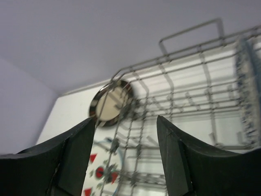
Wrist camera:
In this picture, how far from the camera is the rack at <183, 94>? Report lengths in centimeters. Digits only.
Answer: 51.2
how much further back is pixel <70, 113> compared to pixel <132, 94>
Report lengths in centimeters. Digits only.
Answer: 18.4
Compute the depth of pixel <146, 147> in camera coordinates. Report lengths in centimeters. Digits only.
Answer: 45.3
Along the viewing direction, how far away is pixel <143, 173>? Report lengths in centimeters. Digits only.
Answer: 43.1
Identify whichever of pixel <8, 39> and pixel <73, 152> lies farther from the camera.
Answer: pixel <8, 39>
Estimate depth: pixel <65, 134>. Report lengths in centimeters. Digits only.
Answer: 10.0
